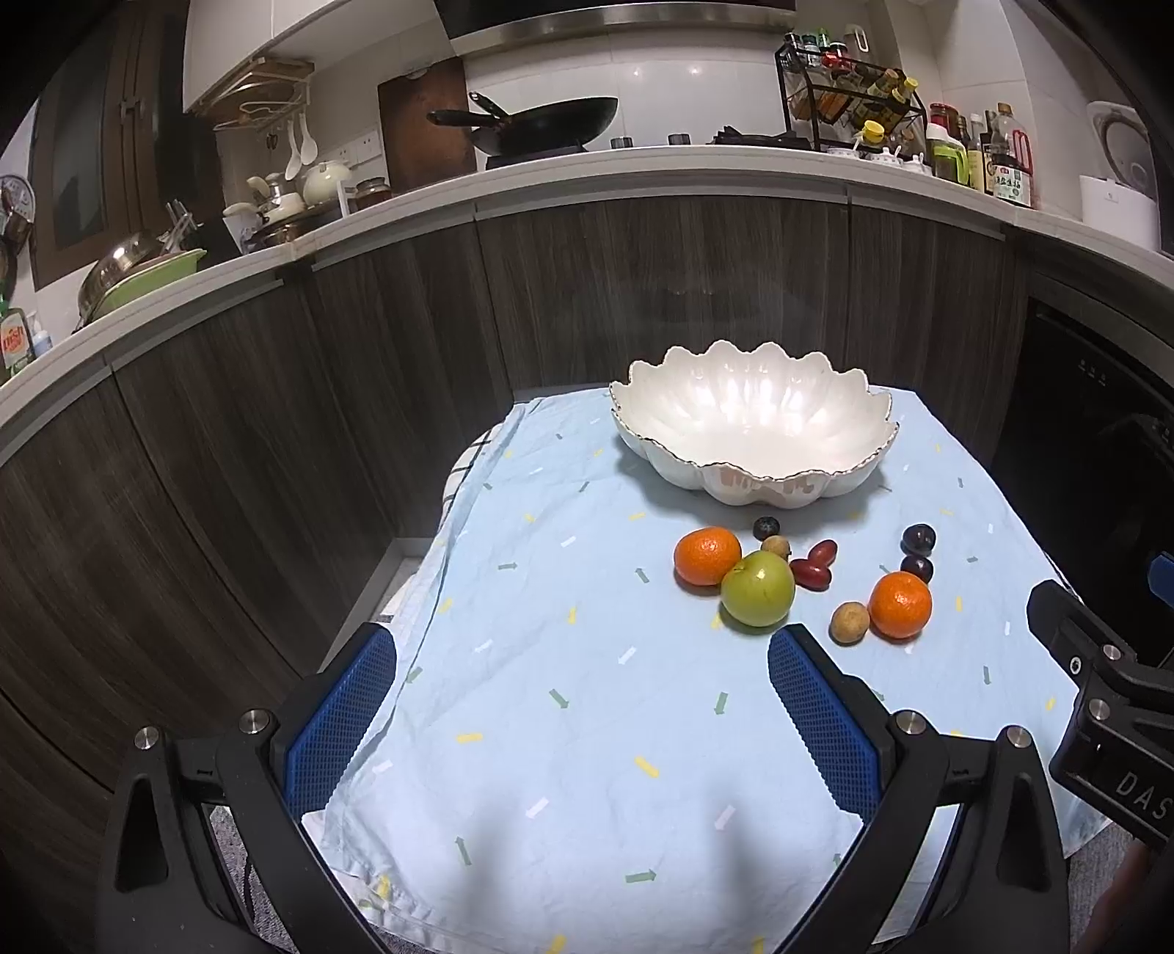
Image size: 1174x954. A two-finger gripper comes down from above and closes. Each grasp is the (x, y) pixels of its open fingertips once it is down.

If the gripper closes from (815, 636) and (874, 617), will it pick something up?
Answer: No

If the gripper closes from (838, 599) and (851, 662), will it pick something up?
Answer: Yes

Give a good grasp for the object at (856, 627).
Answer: [[837, 603], [856, 655]]

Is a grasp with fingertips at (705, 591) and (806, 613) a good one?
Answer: Yes

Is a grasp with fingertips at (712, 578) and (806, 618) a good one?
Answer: Yes

